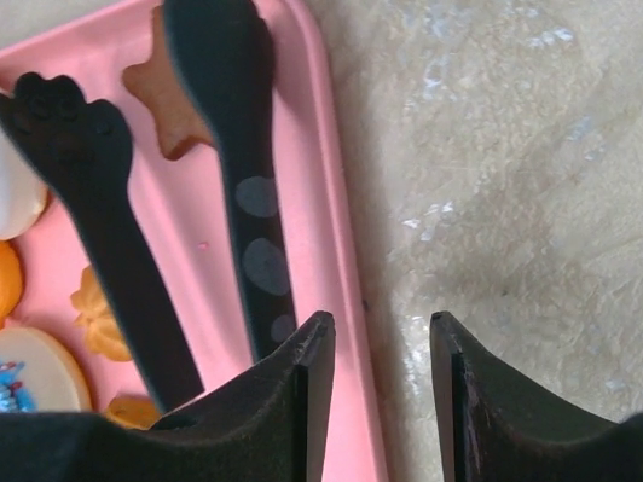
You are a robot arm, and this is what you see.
Tell which is farther away: the spot at (221, 236) or the spot at (390, 234). Answer: The spot at (221, 236)
checking depth order, the spot at (282, 392) or the spot at (598, 338) nearer the camera? Answer: The spot at (282, 392)
Tell me the distance from the viewpoint to the spot at (374, 441). [millimetres] No need to be exact. Answer: About 174mm
Please compare the spot at (111, 121) and the spot at (277, 314) and say which is nearer to the camera. Answer: The spot at (277, 314)
Give the 3D distance separating the spot at (598, 338) and the spot at (282, 392). [millimetres] No need to be exact. Answer: About 97mm
